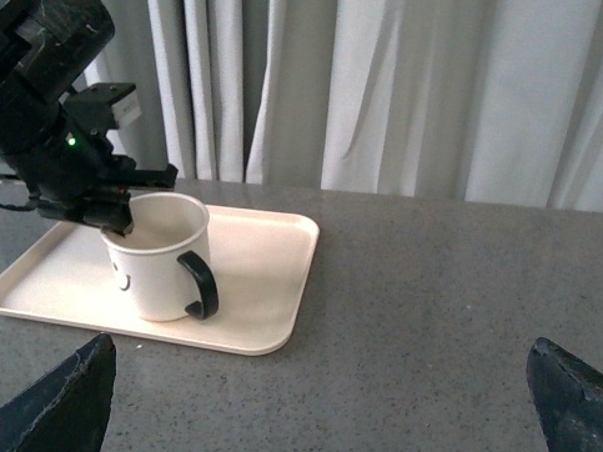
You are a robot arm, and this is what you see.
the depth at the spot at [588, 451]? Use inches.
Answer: The camera is 3.3 in from the spot at [588, 451].
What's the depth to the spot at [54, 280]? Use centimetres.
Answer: 50.1 cm or so.
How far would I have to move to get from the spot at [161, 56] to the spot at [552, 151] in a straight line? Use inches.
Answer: Around 19.1 in, point to point.
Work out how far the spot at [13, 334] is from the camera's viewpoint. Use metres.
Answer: 0.434 m.
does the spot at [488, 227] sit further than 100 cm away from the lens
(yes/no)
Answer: no
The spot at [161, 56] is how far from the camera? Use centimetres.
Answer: Depth: 61.4 cm.
